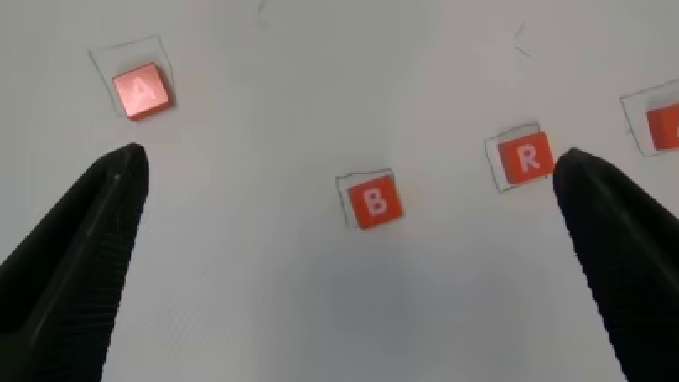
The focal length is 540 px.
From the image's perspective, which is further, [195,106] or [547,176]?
[547,176]

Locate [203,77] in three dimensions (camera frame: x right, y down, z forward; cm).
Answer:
(-9.4, -7.8, 36.8)

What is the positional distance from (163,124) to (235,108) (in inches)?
2.00

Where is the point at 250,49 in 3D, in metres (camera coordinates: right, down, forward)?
(-0.062, -0.098, 0.372)

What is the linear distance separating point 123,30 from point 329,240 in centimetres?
20.3

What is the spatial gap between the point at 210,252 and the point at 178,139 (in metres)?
0.08

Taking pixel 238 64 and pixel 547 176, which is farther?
pixel 547 176

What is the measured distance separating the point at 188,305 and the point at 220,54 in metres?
0.17

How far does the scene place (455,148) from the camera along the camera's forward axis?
0.39 metres

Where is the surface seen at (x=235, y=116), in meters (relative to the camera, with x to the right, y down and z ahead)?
(-0.072, -0.052, 0.370)

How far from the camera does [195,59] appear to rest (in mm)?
367

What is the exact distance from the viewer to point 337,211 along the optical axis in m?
0.38

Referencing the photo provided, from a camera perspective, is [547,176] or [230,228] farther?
[547,176]

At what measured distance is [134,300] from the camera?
0.36 metres

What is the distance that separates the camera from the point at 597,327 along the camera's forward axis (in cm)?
40.3

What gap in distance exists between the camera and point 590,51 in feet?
1.32

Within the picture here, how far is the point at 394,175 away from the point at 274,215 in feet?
0.29

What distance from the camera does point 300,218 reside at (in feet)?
1.24

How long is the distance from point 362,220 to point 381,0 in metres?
0.15

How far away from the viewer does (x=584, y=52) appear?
402 millimetres

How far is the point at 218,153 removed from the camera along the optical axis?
0.37 m
